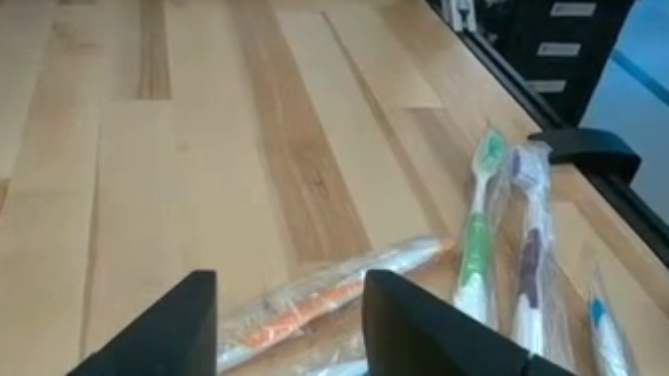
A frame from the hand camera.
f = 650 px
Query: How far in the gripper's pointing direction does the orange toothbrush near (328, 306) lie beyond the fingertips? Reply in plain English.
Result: The approach-axis offset between the TCP and the orange toothbrush near (328, 306) is 14.8 cm.
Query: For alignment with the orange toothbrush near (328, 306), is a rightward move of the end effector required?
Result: yes
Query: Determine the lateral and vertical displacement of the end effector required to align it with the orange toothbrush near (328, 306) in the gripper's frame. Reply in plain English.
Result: The in-plane displacement from the gripper axis to the orange toothbrush near (328, 306) amounts to 2.7 cm to the right and 8.9 cm down.
